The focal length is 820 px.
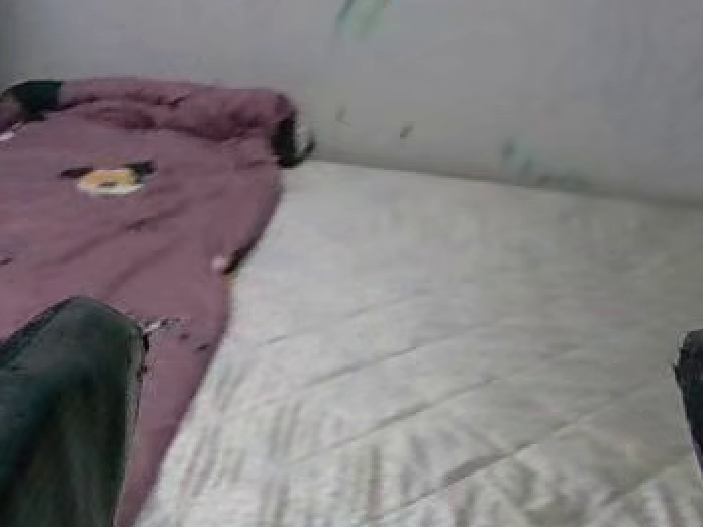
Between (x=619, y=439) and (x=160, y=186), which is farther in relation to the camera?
(x=160, y=186)

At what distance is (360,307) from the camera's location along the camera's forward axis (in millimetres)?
1003

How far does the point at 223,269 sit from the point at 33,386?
3.126ft

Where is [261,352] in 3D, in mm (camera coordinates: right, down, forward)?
(-97, 97, 889)

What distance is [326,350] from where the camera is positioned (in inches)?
35.69

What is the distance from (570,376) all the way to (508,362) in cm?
7.0

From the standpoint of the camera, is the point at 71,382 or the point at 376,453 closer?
the point at 71,382

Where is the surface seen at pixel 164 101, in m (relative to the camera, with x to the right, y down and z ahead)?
(-0.318, -0.273, 1.416)

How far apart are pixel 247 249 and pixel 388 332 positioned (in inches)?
10.17

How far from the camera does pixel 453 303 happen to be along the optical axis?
3.407ft

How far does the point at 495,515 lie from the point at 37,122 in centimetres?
105.3

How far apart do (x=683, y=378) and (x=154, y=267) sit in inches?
36.56

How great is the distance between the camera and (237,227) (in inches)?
44.38

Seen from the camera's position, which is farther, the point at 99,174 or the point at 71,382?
the point at 99,174

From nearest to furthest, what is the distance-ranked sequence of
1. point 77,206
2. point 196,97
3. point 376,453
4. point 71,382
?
point 71,382 → point 376,453 → point 77,206 → point 196,97

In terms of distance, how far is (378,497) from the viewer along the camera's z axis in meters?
0.698

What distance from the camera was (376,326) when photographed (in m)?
0.965

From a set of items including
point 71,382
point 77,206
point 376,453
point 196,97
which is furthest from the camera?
point 196,97

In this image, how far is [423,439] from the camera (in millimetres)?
778

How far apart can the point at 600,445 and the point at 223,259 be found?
0.503 meters

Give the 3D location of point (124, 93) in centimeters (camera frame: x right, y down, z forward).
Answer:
(-39.0, -28.9, 142.8)

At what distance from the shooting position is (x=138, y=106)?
141.1 centimetres

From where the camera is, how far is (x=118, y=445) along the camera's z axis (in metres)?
0.092
